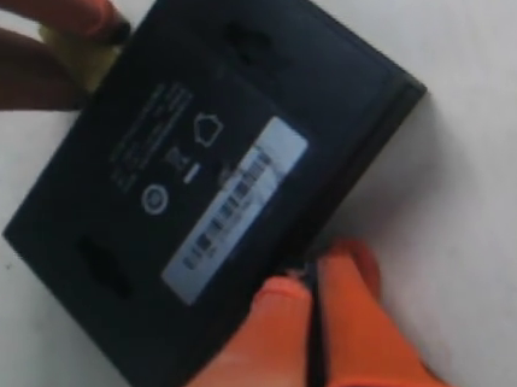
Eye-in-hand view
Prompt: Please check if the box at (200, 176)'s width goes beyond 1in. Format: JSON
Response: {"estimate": true}

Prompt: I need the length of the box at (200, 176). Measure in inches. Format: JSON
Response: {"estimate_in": 3.1}

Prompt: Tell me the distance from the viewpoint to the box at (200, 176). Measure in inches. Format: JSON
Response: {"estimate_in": 4.5}

